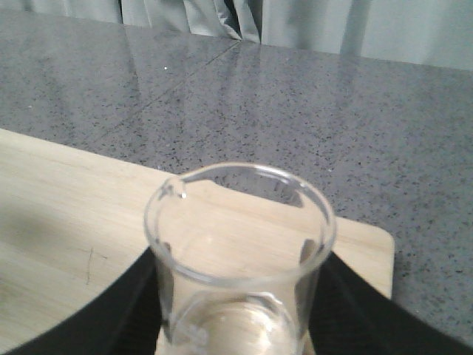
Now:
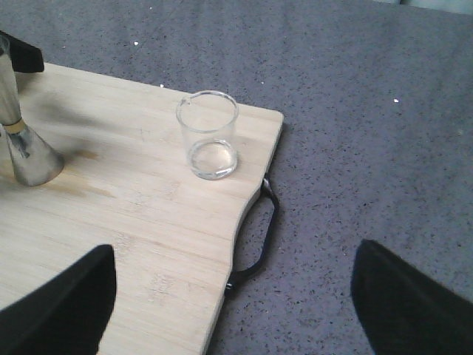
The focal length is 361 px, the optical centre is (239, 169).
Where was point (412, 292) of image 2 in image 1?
on the gripper
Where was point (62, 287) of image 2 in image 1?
on the gripper
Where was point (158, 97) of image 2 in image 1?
[145, 186]
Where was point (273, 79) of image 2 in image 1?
[348, 166]
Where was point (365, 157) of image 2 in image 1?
out of view
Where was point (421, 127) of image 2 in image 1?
out of view
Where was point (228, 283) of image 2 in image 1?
out of view
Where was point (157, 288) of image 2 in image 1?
out of view
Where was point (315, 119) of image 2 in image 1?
[449, 246]
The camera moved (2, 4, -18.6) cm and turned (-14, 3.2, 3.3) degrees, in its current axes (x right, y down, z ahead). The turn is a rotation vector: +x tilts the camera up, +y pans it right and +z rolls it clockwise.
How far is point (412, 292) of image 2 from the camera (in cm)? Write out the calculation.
In image 1: it moves with the camera, so can't triangulate
Estimated depth ~ 8.3 cm
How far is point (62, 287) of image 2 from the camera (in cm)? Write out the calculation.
In image 1: it moves with the camera, so can't triangulate
Estimated depth ~ 8.6 cm
